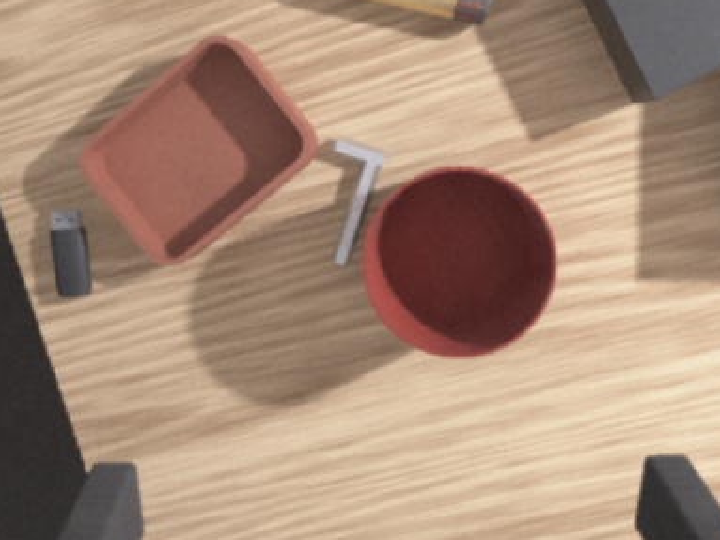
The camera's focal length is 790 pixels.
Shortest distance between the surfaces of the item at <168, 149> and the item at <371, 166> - 0.9 cm
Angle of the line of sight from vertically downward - 11 degrees
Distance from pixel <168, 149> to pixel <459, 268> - 15.2 cm
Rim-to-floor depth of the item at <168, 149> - 2.0 cm
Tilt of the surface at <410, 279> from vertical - 90 degrees
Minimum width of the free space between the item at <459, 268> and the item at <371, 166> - 0.8 cm
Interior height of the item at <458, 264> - 5.0 cm
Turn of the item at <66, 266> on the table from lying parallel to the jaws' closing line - 87 degrees
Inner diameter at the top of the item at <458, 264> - 7.6 cm
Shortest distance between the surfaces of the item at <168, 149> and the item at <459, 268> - 4.1 cm
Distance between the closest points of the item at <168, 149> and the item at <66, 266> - 2.0 cm
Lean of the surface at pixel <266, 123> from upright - 90 degrees
